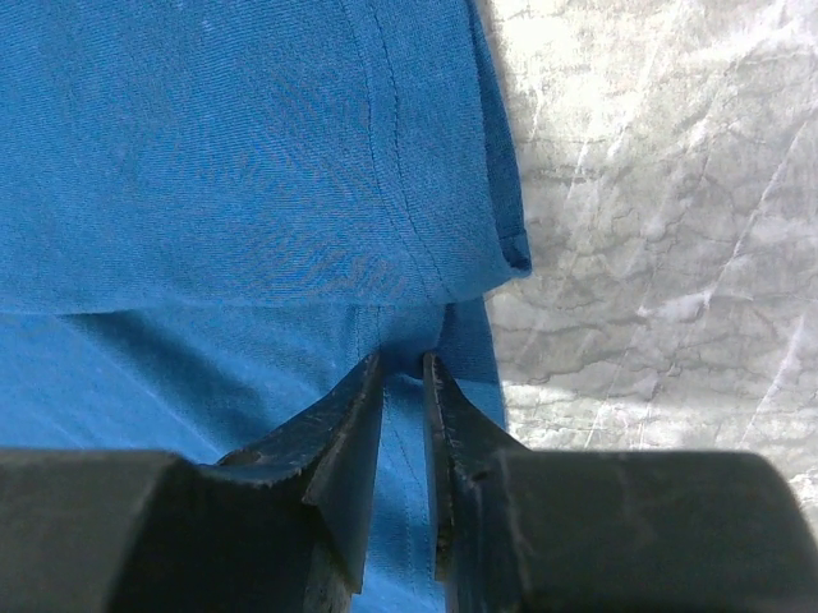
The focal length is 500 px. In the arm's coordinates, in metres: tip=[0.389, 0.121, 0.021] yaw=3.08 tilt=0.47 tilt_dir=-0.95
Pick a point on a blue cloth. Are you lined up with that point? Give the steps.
Blue cloth: pixel (260, 192)
Spot straight below the gripper: (407, 356)
Error right in the image ≈ -0.038 m
Error up in the image ≈ 0.050 m
Image right, in the arm's axes = (cos(yaw), sin(yaw)) = (cos(3.08), sin(3.08)) = (-0.998, 0.062)
Image up, in the arm's axes = (-sin(yaw), cos(yaw)) = (-0.062, -0.998)
Move = error right * image right + error up * image up = -0.038 * (-0.998, 0.062) + 0.050 * (-0.062, -0.998) = (0.035, -0.052) m
Goal = tip + move = (0.389, 0.121) + (0.035, -0.052) = (0.424, 0.069) m
Distance to move = sqrt(0.035^2 + (-0.052)^2) = 0.063 m
Lined up (within 0.02 m)? 0.063 >= 0.02, so no
